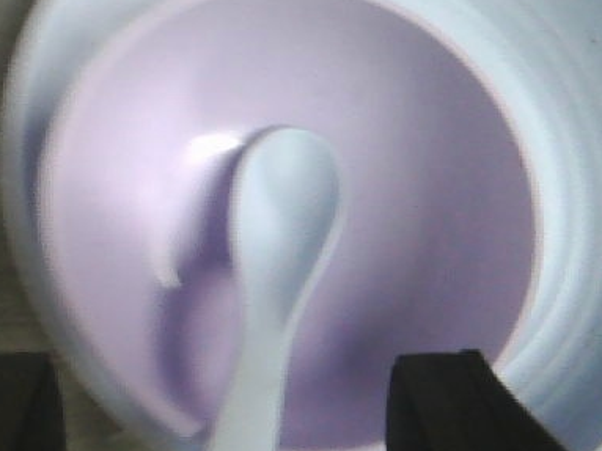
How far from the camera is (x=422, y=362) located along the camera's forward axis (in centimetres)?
10.7

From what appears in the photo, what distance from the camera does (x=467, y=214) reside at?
0.227 meters

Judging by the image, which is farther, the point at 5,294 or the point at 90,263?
the point at 5,294

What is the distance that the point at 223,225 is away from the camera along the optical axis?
9.78 inches

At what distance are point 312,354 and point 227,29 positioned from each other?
0.101m

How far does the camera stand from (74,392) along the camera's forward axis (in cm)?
24.2

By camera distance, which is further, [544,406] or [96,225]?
[544,406]

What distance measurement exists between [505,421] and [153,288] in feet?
0.498

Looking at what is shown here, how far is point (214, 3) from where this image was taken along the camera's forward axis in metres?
0.220

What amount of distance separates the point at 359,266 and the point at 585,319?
0.254 feet

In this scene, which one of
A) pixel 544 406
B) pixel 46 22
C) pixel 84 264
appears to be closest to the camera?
pixel 84 264

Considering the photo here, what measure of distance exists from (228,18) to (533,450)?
0.168m

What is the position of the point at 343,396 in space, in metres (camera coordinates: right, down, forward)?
(0.011, 0.047, 0.215)

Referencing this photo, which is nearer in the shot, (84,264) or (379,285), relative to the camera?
(84,264)

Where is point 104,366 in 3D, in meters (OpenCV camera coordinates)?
(-0.051, 0.037, 0.197)

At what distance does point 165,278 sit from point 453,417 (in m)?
0.152

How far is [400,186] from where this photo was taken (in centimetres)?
24.3

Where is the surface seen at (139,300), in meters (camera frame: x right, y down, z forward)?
(-0.047, 0.022, 0.223)

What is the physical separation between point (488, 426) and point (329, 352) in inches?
5.65

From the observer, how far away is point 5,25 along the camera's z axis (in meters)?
0.260

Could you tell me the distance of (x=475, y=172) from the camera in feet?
0.734

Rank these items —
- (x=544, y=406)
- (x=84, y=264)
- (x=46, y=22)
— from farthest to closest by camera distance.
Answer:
(x=544, y=406) > (x=46, y=22) > (x=84, y=264)

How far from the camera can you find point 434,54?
22.0 centimetres
